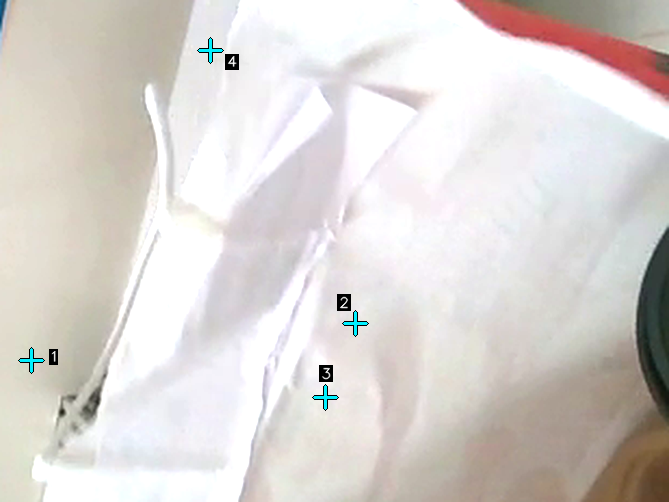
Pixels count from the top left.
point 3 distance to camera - 237 millimeters
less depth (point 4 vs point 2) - point 2
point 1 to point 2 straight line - 675 millimeters
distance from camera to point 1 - 830 millimeters
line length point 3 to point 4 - 516 millimeters
